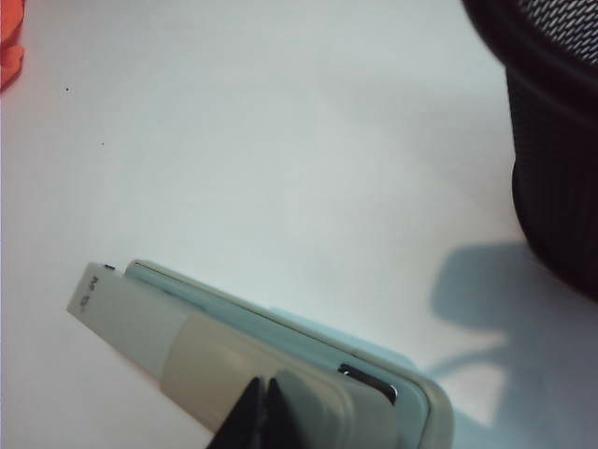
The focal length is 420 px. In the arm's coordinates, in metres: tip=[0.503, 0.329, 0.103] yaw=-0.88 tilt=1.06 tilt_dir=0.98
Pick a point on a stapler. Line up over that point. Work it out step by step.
Stapler: pixel (204, 331)
Where the gripper would land: (282, 391)
Offset right in the picture ≈ -0.029 m
Offset up in the picture ≈ 0.017 m
Picture right, in the arm's axes = (cos(yaw), sin(yaw)) = (cos(-0.88), sin(-0.88)) = (0.637, -0.771)
Picture up, in the arm's axes = (-sin(yaw), cos(yaw)) = (0.771, 0.637)
Move = offset right × picture right + offset up × picture up = -0.029 × (0.637, -0.771) + 0.017 × (0.771, 0.637) = (-0.005, 0.033) m
New position = tip + move = (0.503, 0.329) + (-0.005, 0.033) = (0.498, 0.362) m
Length of the move = √((-0.005)² + 0.033²) = 0.033 m
Lined up to begin with (within 0.02 m)? 0.033 ≥ 0.02, so no
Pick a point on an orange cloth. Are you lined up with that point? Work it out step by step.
Orange cloth: pixel (13, 55)
Where the gripper would land: (282, 391)
Offset right in the picture ≈ -0.324 m
Offset up in the picture ≈ 0.294 m
Picture right, in the arm's axes = (cos(yaw), sin(yaw)) = (cos(-0.88), sin(-0.88)) = (0.637, -0.771)
Picture up, in the arm's axes = (-sin(yaw), cos(yaw)) = (0.771, 0.637)
Move = offset right × picture right + offset up × picture up = -0.324 × (0.637, -0.771) + 0.294 × (0.771, 0.637) = (0.020, 0.437) m
New position = tip + move = (0.503, 0.329) + (0.020, 0.437) = (0.523, 0.766) m
Length of the move = √(0.020² + 0.437²) = 0.437 m
Lined up (within 0.02 m)? 0.437 ≥ 0.02, so no
